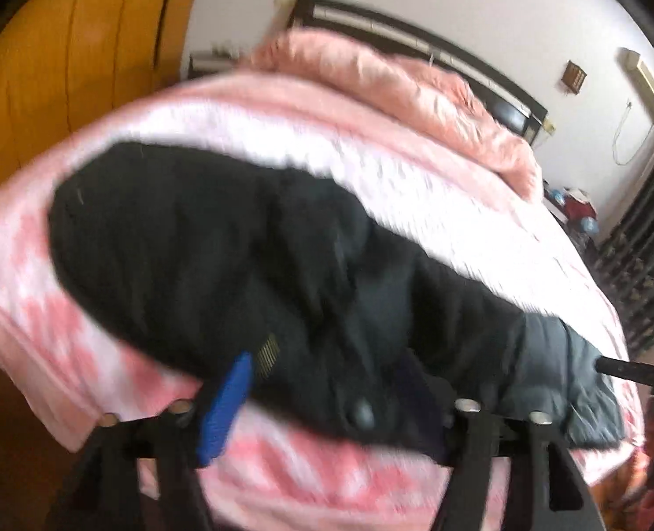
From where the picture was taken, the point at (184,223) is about 7.9 inches away.
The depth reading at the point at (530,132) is 59.0 inches.
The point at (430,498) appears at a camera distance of 5.6 inches.
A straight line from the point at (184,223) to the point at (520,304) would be 18.6 inches long.
